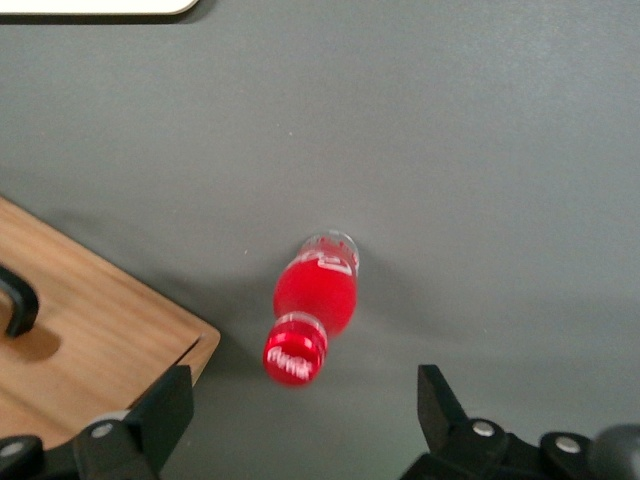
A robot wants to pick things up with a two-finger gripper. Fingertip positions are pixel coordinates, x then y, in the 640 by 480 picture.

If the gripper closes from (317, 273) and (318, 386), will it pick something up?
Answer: Yes

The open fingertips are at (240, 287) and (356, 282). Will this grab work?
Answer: No

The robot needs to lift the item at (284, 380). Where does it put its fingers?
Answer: [[254, 316], [348, 347]]

